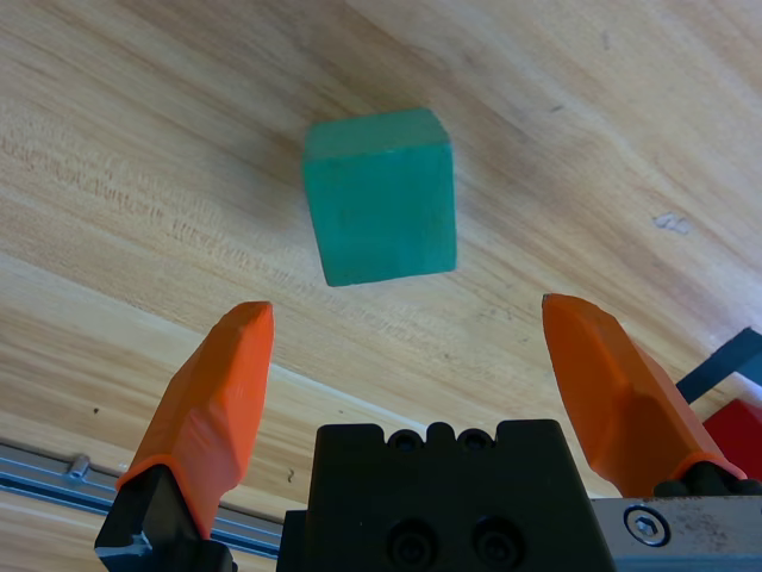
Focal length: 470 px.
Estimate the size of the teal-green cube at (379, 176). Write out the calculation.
True span ≈ 5.3 cm
Endpoints: (371, 115), (393, 278)
Apparent span = √((393 − 371)² + (278 − 115)²) = 164 px
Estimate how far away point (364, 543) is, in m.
0.062
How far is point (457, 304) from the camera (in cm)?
20.1
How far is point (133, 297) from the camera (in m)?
0.190
